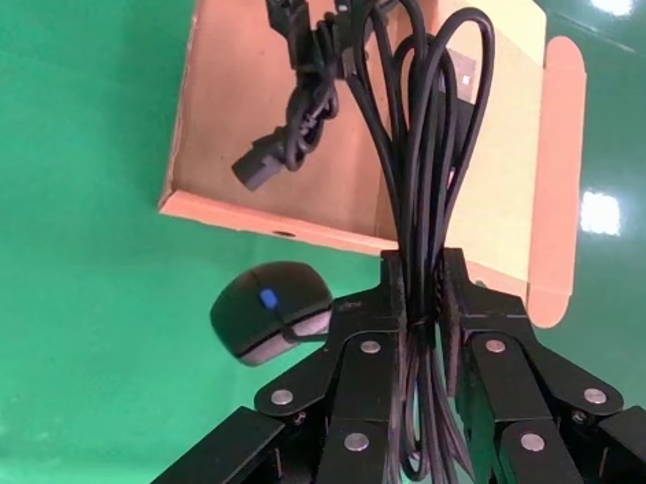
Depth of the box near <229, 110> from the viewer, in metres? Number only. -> 0.442
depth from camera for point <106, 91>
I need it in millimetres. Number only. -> 417
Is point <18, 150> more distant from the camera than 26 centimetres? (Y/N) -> Y
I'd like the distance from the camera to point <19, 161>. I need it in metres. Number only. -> 0.390
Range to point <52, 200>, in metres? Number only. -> 0.394
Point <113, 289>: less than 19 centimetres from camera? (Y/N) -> N
